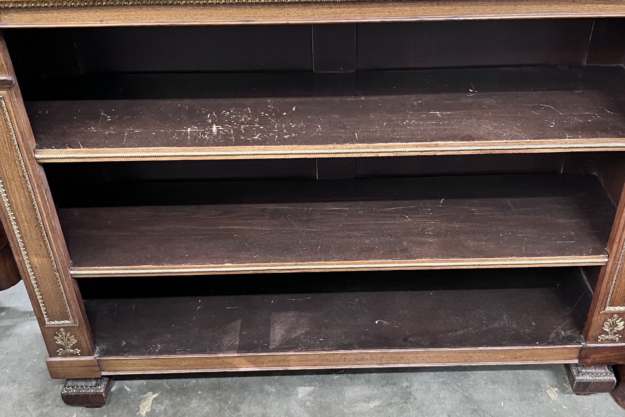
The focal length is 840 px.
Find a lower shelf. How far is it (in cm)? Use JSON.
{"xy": [340, 225], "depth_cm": 138.3}
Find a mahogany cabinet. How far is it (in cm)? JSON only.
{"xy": [334, 124], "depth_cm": 123.5}
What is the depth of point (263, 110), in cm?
126.6
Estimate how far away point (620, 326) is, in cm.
138.3
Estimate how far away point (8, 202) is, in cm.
121.5
